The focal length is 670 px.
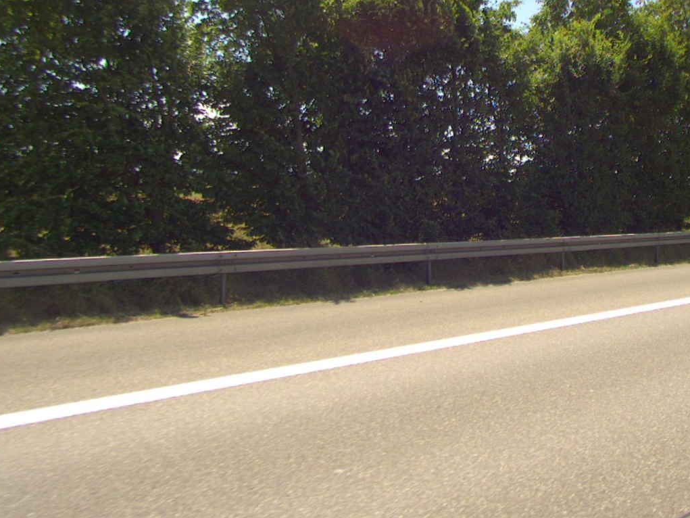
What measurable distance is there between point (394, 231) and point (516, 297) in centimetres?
483

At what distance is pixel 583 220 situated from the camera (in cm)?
1865

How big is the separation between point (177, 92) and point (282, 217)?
10.0ft

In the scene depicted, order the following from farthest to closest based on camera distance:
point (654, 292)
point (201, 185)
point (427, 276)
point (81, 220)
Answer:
point (427, 276)
point (201, 185)
point (81, 220)
point (654, 292)

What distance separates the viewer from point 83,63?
11.9 metres

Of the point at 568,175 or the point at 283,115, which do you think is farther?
the point at 568,175

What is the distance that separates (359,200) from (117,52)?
555 cm

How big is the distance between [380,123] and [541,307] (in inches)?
263

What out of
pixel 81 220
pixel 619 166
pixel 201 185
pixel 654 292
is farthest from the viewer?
pixel 619 166

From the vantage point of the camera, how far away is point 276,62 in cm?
1416

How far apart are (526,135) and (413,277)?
6111 mm

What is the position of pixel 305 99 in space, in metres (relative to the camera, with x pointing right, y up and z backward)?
(-0.79, 3.16, -13.76)

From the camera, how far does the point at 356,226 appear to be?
47.6 ft

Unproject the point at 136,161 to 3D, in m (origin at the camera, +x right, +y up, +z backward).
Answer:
(-3.59, 1.66, -12.07)

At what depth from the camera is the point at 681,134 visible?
22130 mm

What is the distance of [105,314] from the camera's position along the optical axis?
10060 millimetres

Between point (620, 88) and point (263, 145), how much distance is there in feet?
37.8

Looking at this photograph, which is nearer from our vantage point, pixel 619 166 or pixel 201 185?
pixel 201 185

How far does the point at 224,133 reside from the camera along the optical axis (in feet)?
45.2

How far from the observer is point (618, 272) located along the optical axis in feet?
44.9

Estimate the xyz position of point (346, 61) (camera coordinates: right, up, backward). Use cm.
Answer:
(4, 410, -1427)

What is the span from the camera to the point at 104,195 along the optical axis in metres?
12.4

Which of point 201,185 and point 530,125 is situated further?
point 530,125
